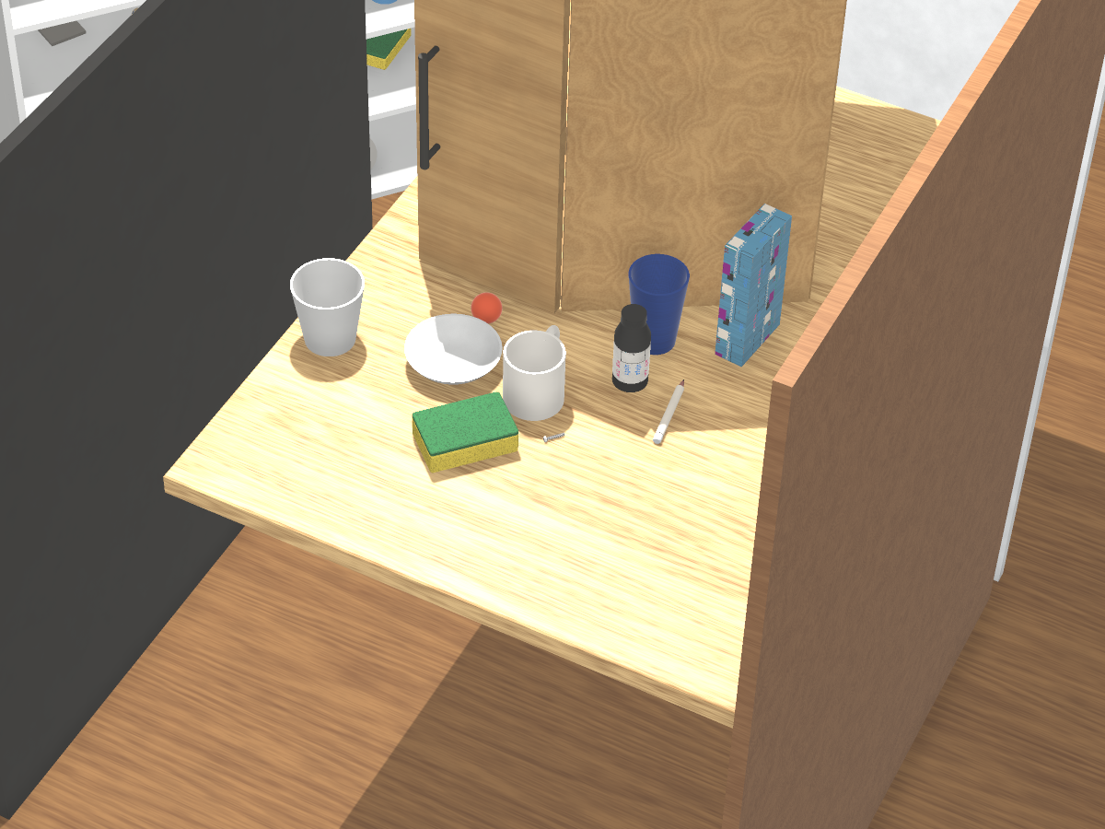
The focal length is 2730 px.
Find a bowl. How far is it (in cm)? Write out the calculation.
Location: (453, 348)
Opposite edges: (404, 349), (501, 349)
Size in the image = 501 − 404 = 97 px
Real size ≈ 11.5 cm
Distance = focal length × real size / size in the image = 2730 × 11.5 / 97 = 323.7 cm
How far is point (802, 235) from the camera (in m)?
3.260
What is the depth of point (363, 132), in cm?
411.7
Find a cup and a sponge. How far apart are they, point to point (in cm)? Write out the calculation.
Cup: at (659, 297), depth ≈ 318.7 cm
Sponge: at (465, 432), depth ≈ 312.7 cm
Difference across the image ≈ 27.4 cm
Depth difference = 318.7 − 312.7 = 6.0 cm
Distance = √(difference across the image² + depth difference²) = √(27.4² + 6.0²) = 28.0 cm
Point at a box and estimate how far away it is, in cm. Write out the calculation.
Location: (752, 285)
Opposite edges: (743, 364), (761, 207)
Size in the image = √((761 − 743)² + (364 − 207)²) = 158 px
Real size ≈ 19.6 cm
Distance = focal length × real size / size in the image = 2730 × 19.6 / 158 = 338.7 cm
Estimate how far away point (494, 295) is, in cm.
328.8
